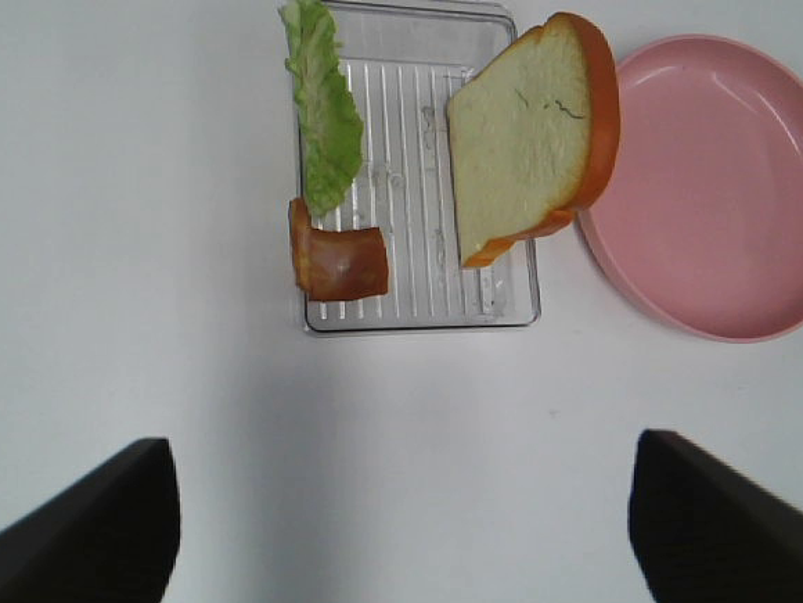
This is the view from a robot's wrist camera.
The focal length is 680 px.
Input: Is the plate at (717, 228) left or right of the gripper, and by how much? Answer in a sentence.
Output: The side-to-side move that centers the gripper on the plate at (717, 228) is 0.222 m to the right.
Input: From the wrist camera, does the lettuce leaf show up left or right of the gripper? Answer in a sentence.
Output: Relative to the end effector, the lettuce leaf falls on the left.
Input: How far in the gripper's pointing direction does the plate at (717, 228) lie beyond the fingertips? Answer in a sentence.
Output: Along the gripper's pointing direction, the plate at (717, 228) lies ahead of the fingertips by 0.357 m.
